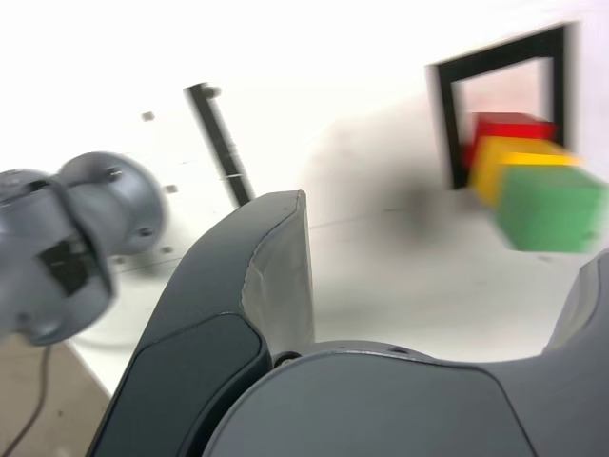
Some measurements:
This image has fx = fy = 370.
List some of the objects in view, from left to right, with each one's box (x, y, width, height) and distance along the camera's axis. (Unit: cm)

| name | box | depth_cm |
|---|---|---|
| black bar | [185, 83, 67, 123] | 30.3 |
| black square frame | [432, 23, 142, 166] | 26.4 |
| red cube | [463, 112, 93, 56] | 25.8 |
| yellow cube | [469, 136, 111, 73] | 25.6 |
| green cube | [497, 166, 109, 86] | 19.6 |

